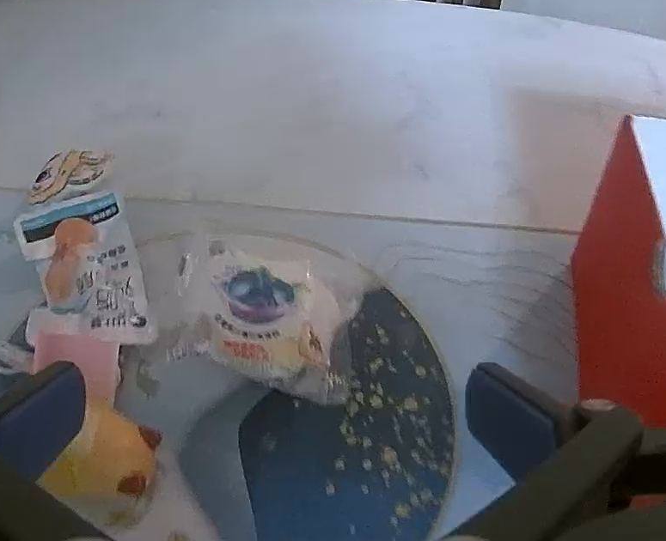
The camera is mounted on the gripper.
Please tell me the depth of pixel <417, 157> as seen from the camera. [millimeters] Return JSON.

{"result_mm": 428}

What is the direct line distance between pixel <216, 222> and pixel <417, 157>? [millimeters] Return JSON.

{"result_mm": 143}

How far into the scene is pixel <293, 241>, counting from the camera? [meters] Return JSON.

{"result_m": 0.379}

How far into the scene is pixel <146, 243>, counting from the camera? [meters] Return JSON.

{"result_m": 0.377}

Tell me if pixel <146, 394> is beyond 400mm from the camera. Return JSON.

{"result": false}

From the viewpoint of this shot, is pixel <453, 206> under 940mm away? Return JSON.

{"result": true}

